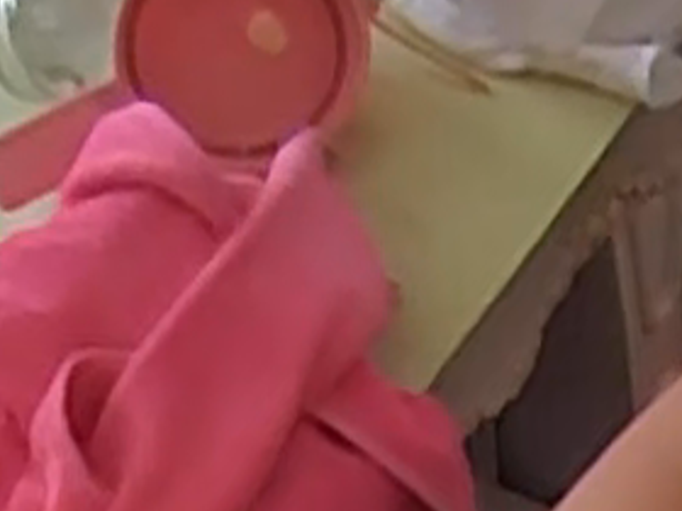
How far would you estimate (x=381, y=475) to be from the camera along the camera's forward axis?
1.737ft

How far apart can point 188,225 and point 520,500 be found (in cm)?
43.2

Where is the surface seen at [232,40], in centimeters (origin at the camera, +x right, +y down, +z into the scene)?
(-4.0, -8.0, 66.9)

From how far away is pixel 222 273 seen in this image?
501 mm

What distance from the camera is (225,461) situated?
1.671ft

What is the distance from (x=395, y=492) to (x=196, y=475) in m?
0.061

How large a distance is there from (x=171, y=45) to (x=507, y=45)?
0.411 ft

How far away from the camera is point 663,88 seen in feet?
2.126

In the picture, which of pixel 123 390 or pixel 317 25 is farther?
pixel 317 25

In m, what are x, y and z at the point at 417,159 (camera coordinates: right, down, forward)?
(0.027, -0.034, 0.633)

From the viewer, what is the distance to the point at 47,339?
527 mm

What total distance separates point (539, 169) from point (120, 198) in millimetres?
173

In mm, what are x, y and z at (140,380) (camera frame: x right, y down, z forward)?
(-53, 33, 499)

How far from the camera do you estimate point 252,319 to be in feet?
1.661

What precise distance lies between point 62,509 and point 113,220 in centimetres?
8.2

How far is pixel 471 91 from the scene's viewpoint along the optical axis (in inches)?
25.86

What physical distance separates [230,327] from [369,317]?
0.066 metres

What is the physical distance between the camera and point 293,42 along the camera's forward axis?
66.7cm

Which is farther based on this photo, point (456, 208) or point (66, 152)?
point (456, 208)

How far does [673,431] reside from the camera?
350 mm
